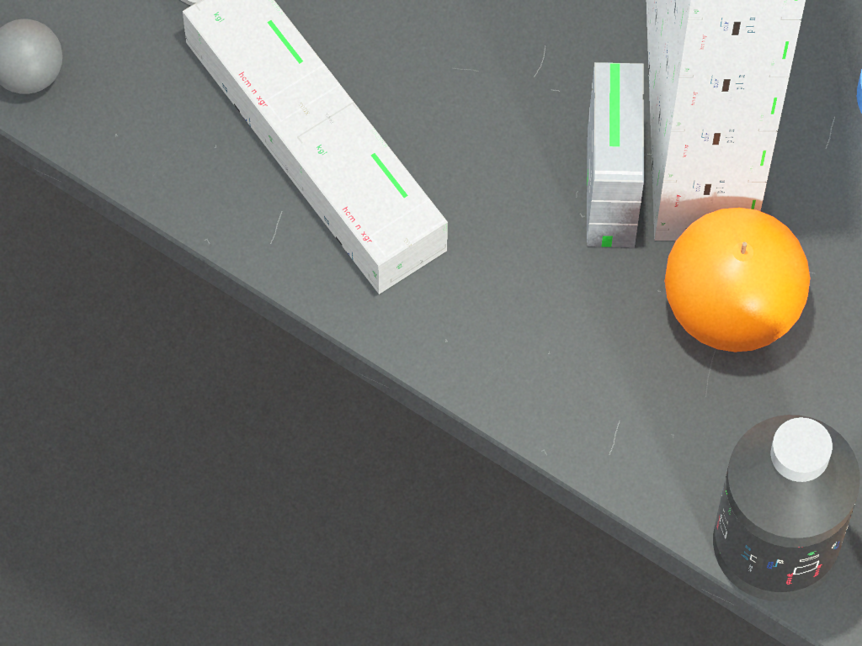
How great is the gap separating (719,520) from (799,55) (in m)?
0.311

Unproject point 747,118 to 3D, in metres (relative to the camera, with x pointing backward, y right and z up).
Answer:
(-1.862, 0.167, 0.108)

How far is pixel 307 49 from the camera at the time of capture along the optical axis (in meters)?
2.005

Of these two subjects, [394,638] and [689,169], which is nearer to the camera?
[689,169]

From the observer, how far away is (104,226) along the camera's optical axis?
2.706 m

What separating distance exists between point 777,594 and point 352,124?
1.162ft

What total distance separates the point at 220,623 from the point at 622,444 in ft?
2.276

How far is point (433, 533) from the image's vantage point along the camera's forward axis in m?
2.608

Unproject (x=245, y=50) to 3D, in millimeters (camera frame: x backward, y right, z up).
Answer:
(-2005, -105, 154)

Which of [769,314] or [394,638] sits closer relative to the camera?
[769,314]

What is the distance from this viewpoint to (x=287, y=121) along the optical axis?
1.987 metres

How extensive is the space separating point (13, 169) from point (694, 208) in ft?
2.936

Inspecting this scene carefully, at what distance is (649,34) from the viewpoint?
203.7 cm

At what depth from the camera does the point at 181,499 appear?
2617mm

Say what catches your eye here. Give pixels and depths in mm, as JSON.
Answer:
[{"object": "bottle", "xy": [785, 507], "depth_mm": 1818}]

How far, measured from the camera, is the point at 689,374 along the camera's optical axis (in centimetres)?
197.0

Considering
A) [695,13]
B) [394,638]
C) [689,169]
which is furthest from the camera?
[394,638]

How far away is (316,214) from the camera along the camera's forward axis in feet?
6.587
